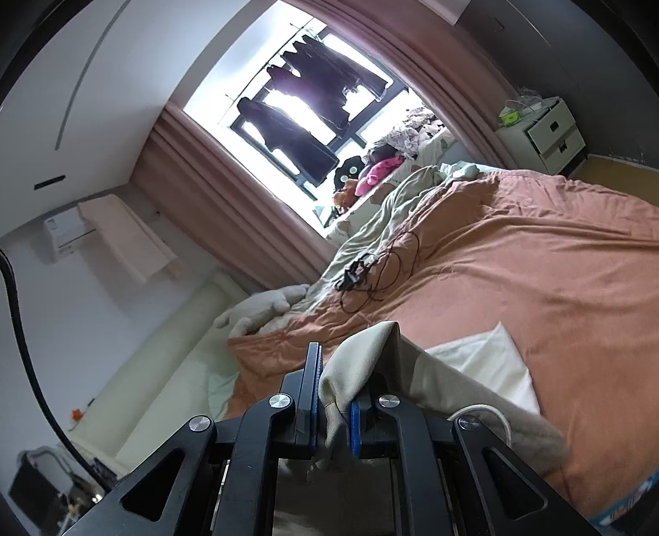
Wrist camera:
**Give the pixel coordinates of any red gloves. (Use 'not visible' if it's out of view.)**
not visible

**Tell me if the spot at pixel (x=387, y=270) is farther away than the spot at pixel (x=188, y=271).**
no

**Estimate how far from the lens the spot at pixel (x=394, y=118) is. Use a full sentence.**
By my estimate, the spot at pixel (x=394, y=118) is 2.32m from the camera.

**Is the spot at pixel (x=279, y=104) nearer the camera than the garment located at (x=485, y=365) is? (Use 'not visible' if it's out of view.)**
no

